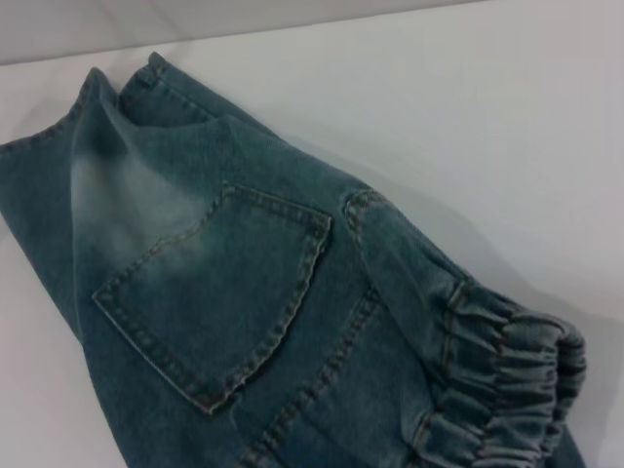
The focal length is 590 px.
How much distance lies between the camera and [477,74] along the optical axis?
1.178ft

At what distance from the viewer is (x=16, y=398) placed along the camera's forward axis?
390 mm

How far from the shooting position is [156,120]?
1.542ft

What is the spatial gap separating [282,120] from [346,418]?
0.215 m

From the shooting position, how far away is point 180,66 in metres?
0.508

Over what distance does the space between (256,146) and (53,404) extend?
209 millimetres

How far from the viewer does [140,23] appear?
0.503 metres

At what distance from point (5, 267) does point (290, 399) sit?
0.287 metres

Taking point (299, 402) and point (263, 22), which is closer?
point (299, 402)

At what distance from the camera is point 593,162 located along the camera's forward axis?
0.986ft

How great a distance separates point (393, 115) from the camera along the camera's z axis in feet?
1.224

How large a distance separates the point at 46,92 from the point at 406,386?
502 millimetres

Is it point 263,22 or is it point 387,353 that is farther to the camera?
point 263,22

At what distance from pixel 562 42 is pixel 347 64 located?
0.141 metres

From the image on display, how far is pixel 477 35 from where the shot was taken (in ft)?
1.227

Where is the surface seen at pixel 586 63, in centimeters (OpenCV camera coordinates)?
(14.7, -9.4, 32.8)

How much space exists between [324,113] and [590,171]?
0.577 ft

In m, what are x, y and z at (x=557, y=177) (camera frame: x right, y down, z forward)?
(0.122, -0.029, 0.305)

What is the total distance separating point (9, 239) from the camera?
49.4cm

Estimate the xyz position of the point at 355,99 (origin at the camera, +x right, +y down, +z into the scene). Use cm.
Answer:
(2.5, -9.1, 39.6)
